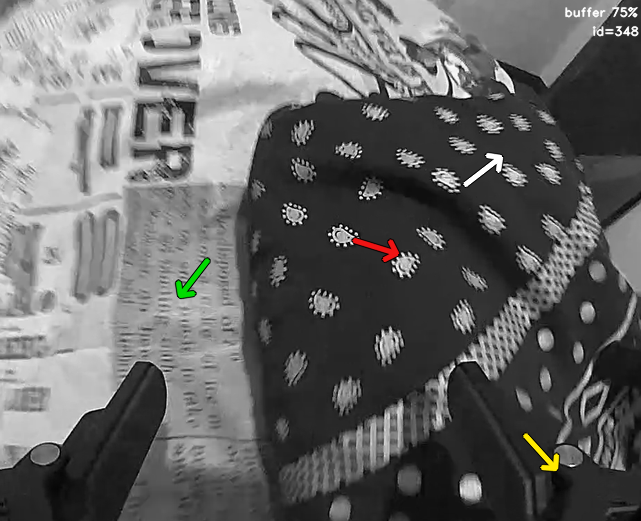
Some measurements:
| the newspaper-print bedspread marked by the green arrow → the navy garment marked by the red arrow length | 120 millimeters |
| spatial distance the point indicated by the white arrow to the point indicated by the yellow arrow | 143 millimeters |
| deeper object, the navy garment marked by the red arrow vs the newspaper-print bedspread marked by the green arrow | the newspaper-print bedspread |
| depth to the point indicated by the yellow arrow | 66 millimeters |
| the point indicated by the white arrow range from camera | 175 millimeters |
